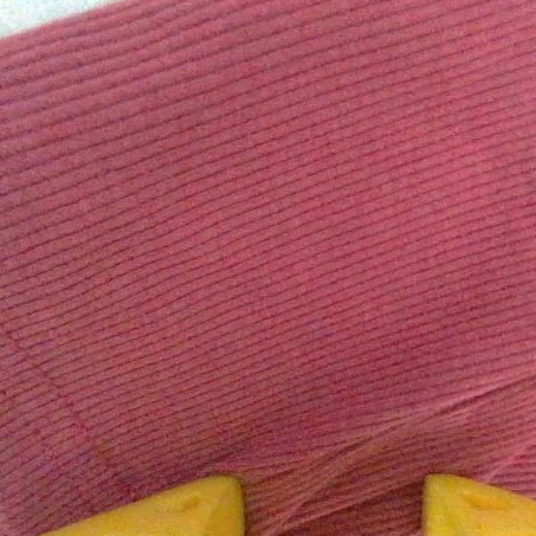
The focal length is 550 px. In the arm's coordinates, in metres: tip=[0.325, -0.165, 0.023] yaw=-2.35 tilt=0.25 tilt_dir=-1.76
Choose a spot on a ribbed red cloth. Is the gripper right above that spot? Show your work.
Ribbed red cloth: pixel (322, 232)
Where the gripper would land: (330, 498)
Gap right in the picture ≈ -0.001 m
Gap up in the picture ≈ 0.047 m
Picture right, in the arm's axes = (cos(yaw), sin(yaw)) = (cos(-2.35), sin(-2.35)) = (-0.703, -0.711)
Picture up, in the arm's axes = (-sin(yaw), cos(yaw)) = (0.711, -0.703)
Move = gap right × picture right + gap up × picture up = -0.001 × (-0.703, -0.711) + 0.047 × (0.711, -0.703) = (0.034, -0.032) m
New position = tip + move = (0.325, -0.165) + (0.034, -0.032) = (0.359, -0.197) m
Length of the move = √(0.034² + (-0.032)²) = 0.047 m
Lined up (within 0.02 m)? 0.047 ≥ 0.02, so no
